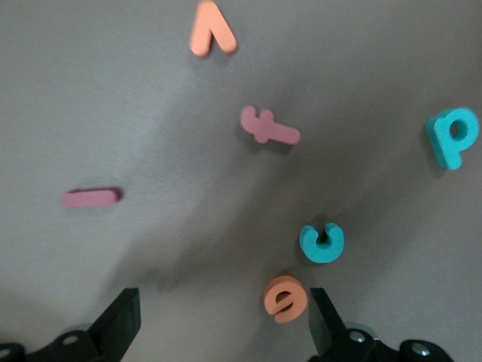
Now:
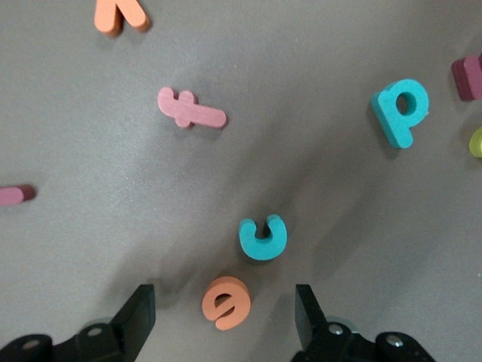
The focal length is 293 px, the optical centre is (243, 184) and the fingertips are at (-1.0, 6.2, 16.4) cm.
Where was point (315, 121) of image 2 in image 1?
[375, 141]
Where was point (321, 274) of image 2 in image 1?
[369, 278]
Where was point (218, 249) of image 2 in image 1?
[280, 251]
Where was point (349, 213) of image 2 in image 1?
[398, 224]
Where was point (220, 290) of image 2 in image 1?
[282, 288]
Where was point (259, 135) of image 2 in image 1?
[325, 151]
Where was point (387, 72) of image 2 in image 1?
[442, 100]
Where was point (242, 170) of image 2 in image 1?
[308, 182]
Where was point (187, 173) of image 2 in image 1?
[258, 182]
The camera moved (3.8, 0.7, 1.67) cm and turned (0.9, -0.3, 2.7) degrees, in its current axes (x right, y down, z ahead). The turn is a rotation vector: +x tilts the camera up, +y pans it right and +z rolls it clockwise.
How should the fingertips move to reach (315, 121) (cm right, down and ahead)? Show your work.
In image 1: (375, 141)
Lens distortion: small
Corrected for the turn = (375, 141) rotated by (-0.9, 0.3, -2.7) degrees = (374, 139)
Shift in x = 374 - 315 = 59 px
Pixels from centre = 374 - 243 = 131 px
Depth = (focal length × move right - pixels from centre × move ahead) / shift = (293 × 3.8 - 131 × 1.67) / 59 = (1113.4 - 218.77) / 59 = 894.63 / 59 = 15.2 cm
Right of the camera = (x - centre x) × depth / focal length = (315 - 243) × 15.2 / 293 = 3.7 cm
Down from the camera = (y - centre y) × depth / focal length = (121 - 184) × 15.2 / 293 = -3.3 cm
Offset = (right, down, depth) - fingertips = (3.7, -3.3, 15.2) - (-1.0, 6.2, 16.4) = (4.7, -9.5, -1.2) cm
If I closed now, would that point be between the fingertips? no
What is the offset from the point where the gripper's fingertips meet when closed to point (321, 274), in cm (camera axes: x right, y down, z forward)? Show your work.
In image 1: (369, 278)
Lens distortion: small
Corrected for the turn = (369, 278) rotated by (-0.9, 0.3, -2.7) degrees = (376, 277)
Shift in x = 376 - 321 = 55 px
Pixels from centre = 376 - 243 = 133 px
Depth = (focal length × move right - pixels from centre × move ahead) / shift = (293 × 3.8 - 133 × 1.67) / 55 = (1113.4 - 222.11) / 55 = 891.29 / 55 = 16.2 cm
Right of the camera = (x - centre x) × depth / focal length = (321 - 243) × 16.2 / 293 = 4.3 cm
Down from the camera = (y - centre y) × depth / focal length = (274 - 184) × 16.2 / 293 = 5.0 cm
Offset = (right, down, depth) - fingertips = (4.3, 5.0, 16.2) - (-1.0, 6.2, 16.4) = (5.3, -1.2, -0.2) cm
If I closed now, would that point be between the fingertips? no
